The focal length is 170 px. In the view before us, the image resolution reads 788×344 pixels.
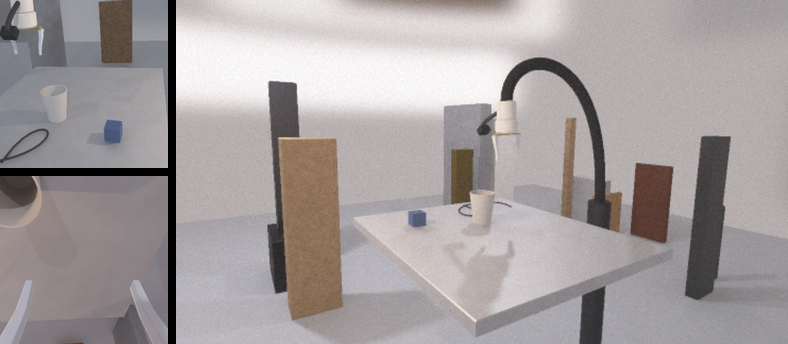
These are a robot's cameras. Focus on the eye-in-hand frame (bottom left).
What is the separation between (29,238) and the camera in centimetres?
33.3

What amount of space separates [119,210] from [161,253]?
1573mm

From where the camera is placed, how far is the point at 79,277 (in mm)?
431

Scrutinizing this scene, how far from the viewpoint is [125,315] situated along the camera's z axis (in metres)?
2.293

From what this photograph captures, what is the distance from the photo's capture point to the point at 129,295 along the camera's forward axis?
51.1 centimetres

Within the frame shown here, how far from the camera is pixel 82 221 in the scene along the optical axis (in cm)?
32.2

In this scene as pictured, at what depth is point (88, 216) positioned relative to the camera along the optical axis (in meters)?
0.316

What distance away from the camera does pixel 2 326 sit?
2373 mm

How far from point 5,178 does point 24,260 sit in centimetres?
17.5

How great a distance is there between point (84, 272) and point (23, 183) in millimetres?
242

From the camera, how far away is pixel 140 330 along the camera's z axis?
80.99 inches

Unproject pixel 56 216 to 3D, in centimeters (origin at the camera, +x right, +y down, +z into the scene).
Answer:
(-5.2, -8.1, 30.7)

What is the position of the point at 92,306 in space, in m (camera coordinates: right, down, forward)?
(0.028, 0.150, 0.534)

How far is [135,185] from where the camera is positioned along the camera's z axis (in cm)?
28.7

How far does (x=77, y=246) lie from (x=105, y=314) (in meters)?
0.316

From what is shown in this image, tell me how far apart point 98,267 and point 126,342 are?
2233 mm

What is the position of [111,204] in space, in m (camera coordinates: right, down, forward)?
(0.050, -0.100, 0.306)
